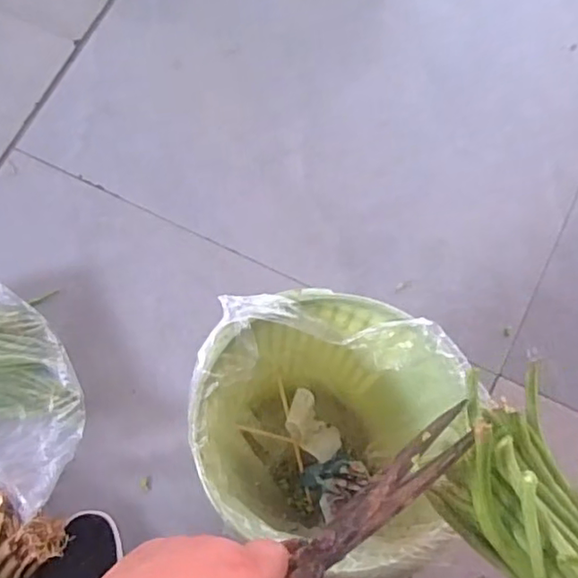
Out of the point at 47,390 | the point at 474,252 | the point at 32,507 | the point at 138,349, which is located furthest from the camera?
the point at 474,252

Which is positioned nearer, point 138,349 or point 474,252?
point 138,349

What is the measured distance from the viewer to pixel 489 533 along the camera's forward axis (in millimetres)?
306

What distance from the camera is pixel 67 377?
729 mm

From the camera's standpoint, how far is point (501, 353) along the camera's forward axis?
2.757ft

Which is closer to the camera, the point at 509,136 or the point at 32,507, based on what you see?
the point at 32,507

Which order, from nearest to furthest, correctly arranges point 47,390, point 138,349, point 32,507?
point 32,507
point 47,390
point 138,349

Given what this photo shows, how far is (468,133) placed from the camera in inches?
38.47

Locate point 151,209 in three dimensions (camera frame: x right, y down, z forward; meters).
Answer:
(-0.204, -0.110, 0.858)

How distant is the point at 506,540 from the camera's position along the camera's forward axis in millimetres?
304

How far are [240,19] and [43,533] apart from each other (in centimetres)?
81.6

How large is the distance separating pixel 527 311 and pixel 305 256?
317 millimetres

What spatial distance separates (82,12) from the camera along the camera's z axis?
0.999 metres

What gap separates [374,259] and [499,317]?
190mm

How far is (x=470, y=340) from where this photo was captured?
33.18 inches

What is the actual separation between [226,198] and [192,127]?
12.5 centimetres

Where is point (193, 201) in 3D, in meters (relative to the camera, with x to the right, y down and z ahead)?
(-0.144, -0.120, 0.861)

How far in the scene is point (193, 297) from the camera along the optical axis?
2.726 ft

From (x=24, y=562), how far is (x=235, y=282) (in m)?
0.451

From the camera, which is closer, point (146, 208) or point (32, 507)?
point (32, 507)

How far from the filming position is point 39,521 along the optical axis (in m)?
0.653

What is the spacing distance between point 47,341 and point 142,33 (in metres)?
0.534

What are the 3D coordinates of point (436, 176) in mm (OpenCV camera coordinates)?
(207, -157, 932)
